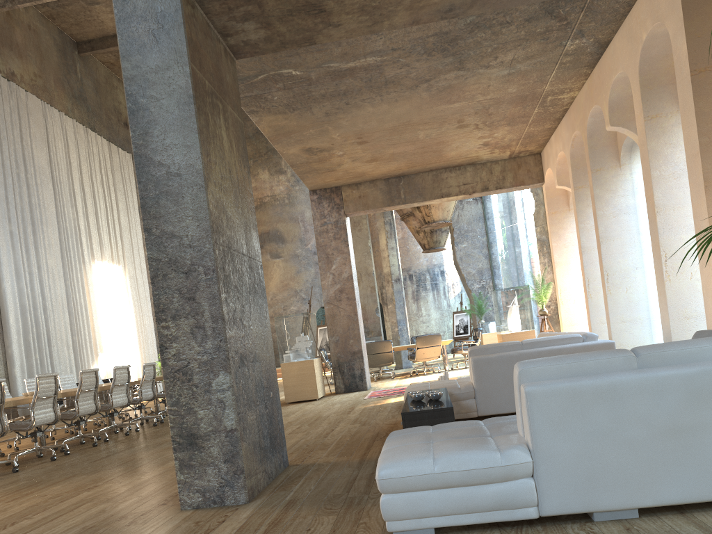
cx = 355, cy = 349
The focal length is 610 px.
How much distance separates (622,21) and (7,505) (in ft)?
24.1

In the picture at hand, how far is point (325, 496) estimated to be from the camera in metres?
3.71

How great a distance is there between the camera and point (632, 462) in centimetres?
260

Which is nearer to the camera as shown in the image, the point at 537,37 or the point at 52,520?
the point at 52,520

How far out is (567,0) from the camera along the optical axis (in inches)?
227

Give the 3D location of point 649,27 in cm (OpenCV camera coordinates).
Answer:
(276, -302, 573)

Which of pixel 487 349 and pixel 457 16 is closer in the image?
pixel 457 16

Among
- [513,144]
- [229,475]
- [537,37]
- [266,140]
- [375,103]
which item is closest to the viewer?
[229,475]

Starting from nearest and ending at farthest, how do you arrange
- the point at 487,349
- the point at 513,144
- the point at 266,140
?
the point at 487,349 → the point at 513,144 → the point at 266,140

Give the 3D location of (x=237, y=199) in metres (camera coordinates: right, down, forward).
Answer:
(-0.86, -1.08, 4.41)

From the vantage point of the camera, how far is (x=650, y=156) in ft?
20.2

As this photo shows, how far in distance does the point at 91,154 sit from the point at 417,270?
12.4 metres

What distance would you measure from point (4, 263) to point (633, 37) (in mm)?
13918

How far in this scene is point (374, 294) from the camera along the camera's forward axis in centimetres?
1834

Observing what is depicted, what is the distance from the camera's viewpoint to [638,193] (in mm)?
26954

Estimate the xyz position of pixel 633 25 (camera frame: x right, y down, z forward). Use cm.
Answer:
(277, -324, 610)

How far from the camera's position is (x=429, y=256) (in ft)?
80.8

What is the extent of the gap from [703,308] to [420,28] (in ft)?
12.9

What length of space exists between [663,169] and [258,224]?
68.1ft

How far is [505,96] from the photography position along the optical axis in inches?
314

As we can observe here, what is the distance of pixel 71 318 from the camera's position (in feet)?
55.5

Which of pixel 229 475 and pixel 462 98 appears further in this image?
pixel 462 98

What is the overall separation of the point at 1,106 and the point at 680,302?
1593 centimetres
